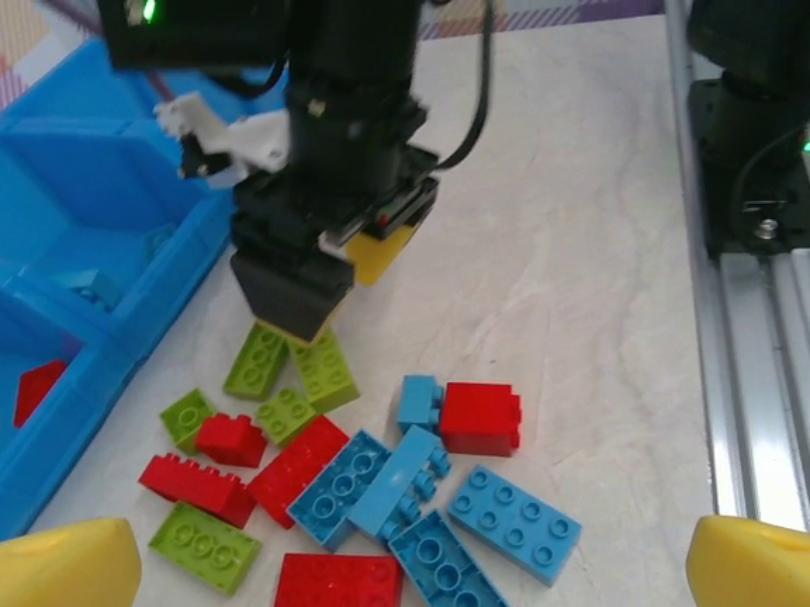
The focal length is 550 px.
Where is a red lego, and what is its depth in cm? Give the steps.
Pixel: (324, 589)
Edges: (278, 583), (401, 592)
Span in the image = sqrt((401 - 278)^2 + (592 - 583)^2) = 123 px
True span: about 6.6 cm
Distance = focal length * true span / span in the image = 550 * 6.6 / 123 = 29.5 cm
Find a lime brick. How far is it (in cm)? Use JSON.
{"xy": [214, 551], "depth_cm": 31.4}
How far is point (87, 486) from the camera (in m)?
0.37
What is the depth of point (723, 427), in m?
0.31
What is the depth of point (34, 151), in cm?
48.3
